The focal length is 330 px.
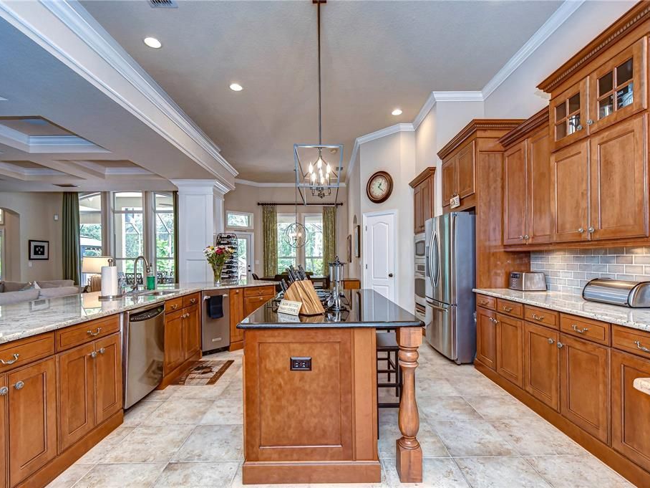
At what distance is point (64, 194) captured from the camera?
339 inches

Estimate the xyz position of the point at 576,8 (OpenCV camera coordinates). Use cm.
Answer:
(213, -198, 276)

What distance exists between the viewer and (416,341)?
1.77 m

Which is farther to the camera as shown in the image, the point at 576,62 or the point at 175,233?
the point at 175,233

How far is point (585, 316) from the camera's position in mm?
2026

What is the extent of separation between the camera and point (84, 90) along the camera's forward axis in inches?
107

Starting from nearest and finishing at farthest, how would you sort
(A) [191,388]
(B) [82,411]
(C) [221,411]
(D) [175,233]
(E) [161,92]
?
(B) [82,411], (C) [221,411], (A) [191,388], (E) [161,92], (D) [175,233]

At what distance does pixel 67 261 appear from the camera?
8546 millimetres

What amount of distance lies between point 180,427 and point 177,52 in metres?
3.42

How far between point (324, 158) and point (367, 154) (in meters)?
1.75

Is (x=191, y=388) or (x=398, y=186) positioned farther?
(x=398, y=186)

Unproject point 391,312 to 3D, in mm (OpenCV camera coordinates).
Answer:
(421, 430, 2059)

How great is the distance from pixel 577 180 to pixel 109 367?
366 cm

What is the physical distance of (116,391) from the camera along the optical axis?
249 centimetres

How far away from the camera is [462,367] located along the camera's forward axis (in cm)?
364

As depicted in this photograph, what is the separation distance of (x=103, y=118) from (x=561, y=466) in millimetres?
4598

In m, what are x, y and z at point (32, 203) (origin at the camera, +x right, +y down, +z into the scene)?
(-7.28, -1.02, 8.25)

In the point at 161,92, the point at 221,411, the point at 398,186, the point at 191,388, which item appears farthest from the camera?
the point at 398,186

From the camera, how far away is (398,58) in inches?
139

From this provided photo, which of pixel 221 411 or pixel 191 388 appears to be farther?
pixel 191 388

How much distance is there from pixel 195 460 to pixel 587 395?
2.48 metres

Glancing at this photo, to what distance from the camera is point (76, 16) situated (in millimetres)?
2422

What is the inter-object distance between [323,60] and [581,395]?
3.66m
